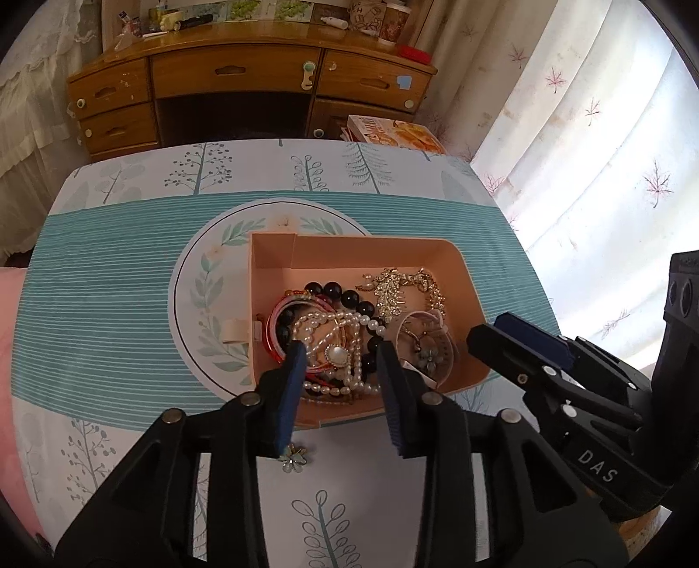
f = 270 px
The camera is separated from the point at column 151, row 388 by 14.9 cm.
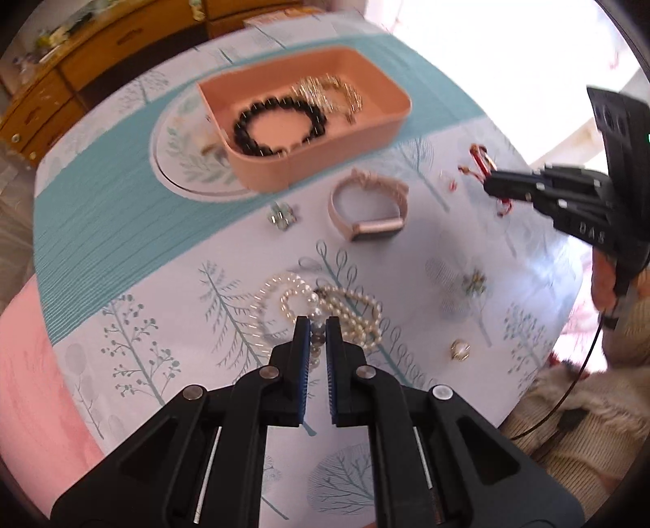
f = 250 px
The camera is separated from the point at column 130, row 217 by 18.8 cm.
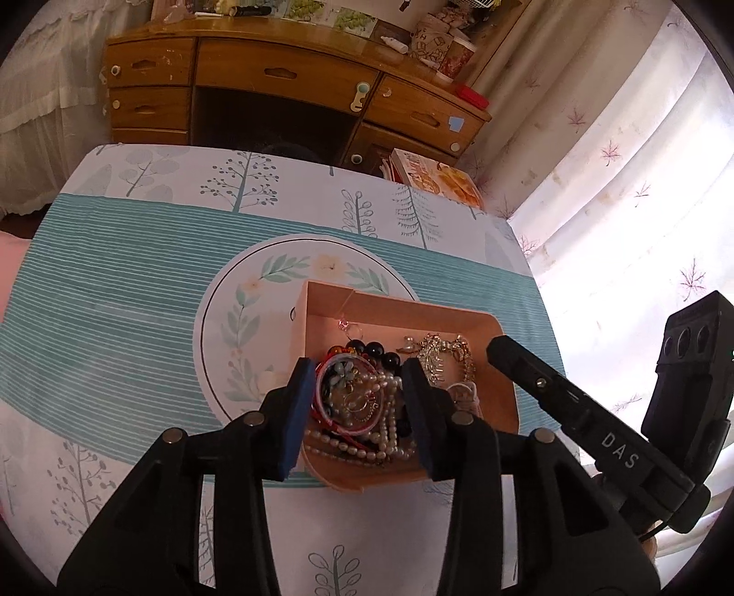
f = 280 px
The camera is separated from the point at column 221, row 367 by 17.4 cm.
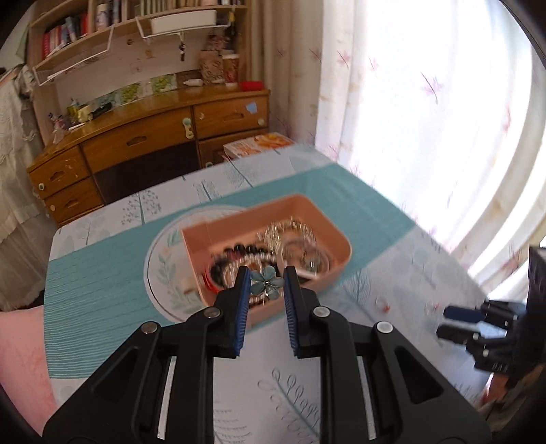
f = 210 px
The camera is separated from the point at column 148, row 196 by 36.2 cm.
